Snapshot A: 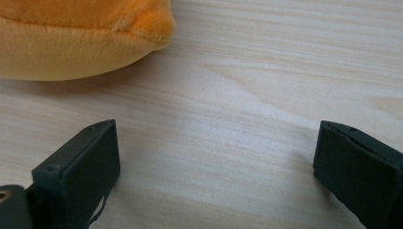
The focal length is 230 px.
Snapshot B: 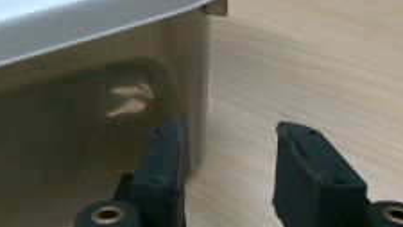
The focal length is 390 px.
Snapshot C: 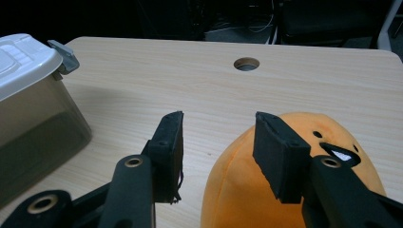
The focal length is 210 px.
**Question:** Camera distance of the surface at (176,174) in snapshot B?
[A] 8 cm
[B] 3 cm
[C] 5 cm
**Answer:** [A]

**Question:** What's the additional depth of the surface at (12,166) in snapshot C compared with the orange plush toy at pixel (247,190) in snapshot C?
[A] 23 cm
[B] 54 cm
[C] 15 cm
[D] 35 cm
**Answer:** [C]

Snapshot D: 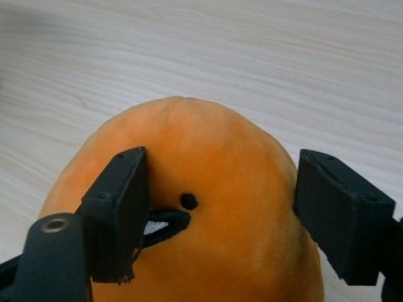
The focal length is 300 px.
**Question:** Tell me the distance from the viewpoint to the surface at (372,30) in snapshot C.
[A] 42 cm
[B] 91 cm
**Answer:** [B]

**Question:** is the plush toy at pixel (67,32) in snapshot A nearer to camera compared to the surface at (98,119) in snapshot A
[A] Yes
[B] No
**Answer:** [A]

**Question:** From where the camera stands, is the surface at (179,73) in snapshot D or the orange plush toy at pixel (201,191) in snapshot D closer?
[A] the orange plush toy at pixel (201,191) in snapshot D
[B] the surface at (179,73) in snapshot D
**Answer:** [A]

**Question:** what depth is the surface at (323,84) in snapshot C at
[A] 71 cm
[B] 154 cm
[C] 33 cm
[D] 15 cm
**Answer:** [C]

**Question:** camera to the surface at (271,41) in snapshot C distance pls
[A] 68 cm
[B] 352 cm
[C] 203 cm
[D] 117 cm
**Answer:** [D]

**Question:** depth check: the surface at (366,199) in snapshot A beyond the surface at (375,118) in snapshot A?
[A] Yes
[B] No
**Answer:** [B]

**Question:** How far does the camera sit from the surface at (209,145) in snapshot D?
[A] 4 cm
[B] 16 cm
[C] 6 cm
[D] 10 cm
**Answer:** [D]

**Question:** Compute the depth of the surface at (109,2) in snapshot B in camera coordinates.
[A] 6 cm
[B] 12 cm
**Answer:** [B]

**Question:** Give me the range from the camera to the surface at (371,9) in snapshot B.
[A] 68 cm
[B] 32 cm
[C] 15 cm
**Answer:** [B]

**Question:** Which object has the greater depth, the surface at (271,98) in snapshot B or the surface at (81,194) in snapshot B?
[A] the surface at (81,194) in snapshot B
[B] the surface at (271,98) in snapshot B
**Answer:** [B]

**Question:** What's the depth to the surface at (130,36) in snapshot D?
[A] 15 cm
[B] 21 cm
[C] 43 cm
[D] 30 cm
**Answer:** [D]

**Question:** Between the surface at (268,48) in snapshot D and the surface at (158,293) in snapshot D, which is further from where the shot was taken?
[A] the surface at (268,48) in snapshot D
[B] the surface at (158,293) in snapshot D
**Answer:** [A]

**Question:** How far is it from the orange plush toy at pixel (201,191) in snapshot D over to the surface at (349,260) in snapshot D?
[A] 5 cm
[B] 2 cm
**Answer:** [A]

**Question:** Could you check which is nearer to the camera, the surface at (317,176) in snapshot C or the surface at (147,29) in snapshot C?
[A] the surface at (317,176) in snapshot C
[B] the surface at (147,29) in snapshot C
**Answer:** [A]

